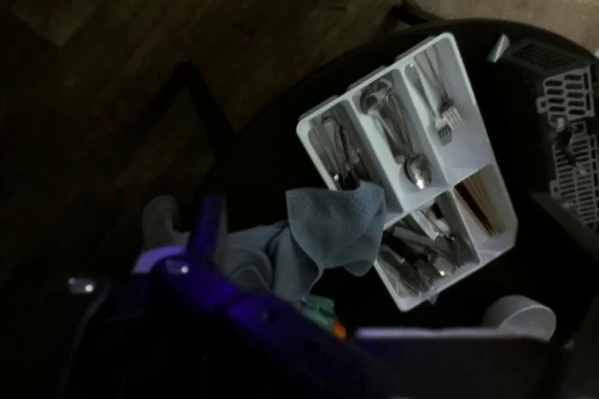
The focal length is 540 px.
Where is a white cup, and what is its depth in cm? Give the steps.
Pixel: (520, 317)
Opposite edges: (485, 310), (556, 322)
Span in the image = √((556 − 485)² + (322 − 310)²) = 72 px
True span ≈ 17.4 cm
Depth = focal length × true span / span in the image = 540 × 17.4 / 72 = 130.5 cm
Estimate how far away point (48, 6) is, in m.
1.21
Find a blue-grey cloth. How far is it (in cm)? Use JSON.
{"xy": [334, 226], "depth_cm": 88.8}
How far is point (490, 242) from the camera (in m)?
1.08
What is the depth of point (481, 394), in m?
0.08
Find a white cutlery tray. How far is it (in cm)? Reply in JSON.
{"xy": [447, 175], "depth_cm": 90.2}
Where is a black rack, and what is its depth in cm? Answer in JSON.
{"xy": [573, 137], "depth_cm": 85.2}
